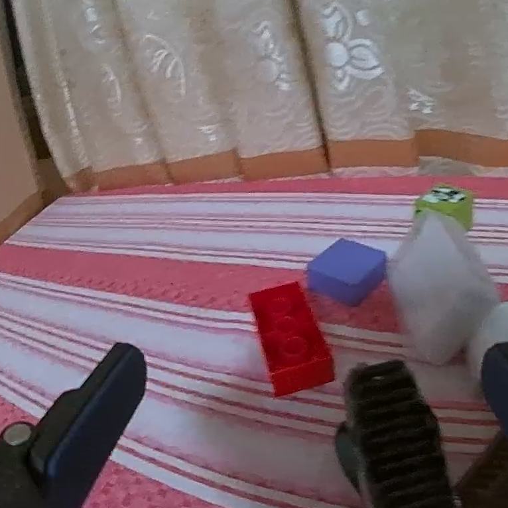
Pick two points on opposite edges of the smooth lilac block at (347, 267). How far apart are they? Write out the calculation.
Actual size ≈ 4.4 cm
Edge pixels: (335, 302), (356, 241)
Apparent size = sqrt((356 - 335)^2 + (302 - 241)^2) = 65 px
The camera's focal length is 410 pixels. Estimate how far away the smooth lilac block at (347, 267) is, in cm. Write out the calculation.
Depth = focal length * actual size / apparent size = 410 * 4.4 / 65 = 27.8 cm
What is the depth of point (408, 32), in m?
0.36
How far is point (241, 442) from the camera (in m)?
0.17
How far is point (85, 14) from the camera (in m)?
0.36
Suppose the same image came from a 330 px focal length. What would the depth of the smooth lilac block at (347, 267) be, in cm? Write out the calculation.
Depth = focal length * actual size / apparent size = 330 * 4.4 / 65 = 22.3 cm
